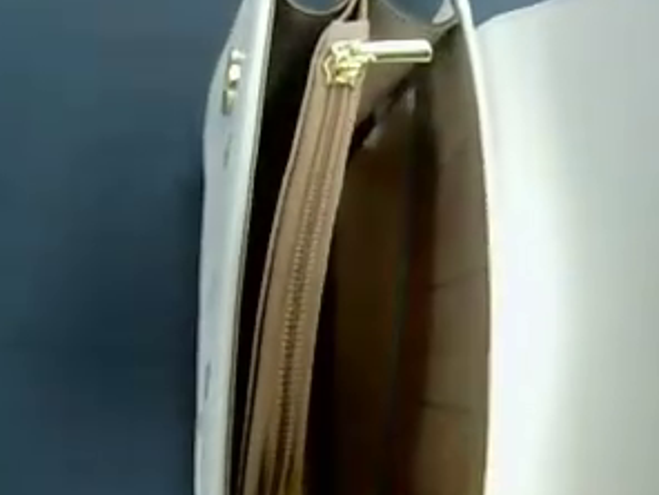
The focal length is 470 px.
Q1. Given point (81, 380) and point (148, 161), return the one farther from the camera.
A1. Point (148, 161)

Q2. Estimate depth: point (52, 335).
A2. 164 mm

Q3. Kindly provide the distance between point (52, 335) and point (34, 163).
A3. 74 mm

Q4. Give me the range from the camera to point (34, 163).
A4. 175 mm

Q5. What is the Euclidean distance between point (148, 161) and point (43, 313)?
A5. 78 mm

